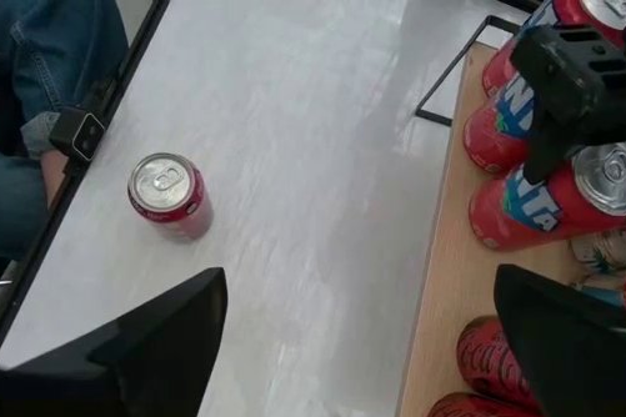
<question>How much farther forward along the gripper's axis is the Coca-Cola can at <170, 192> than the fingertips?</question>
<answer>24.8 centimeters</answer>
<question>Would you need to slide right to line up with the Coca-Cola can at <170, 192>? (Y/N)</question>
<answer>N</answer>
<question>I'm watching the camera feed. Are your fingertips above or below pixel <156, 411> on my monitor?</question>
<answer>above</answer>
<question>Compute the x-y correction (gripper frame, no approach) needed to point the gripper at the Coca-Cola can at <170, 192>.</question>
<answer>left 14.5 centimeters and down 4.6 centimeters</answer>
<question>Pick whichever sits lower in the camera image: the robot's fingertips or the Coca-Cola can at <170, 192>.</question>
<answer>the robot's fingertips</answer>
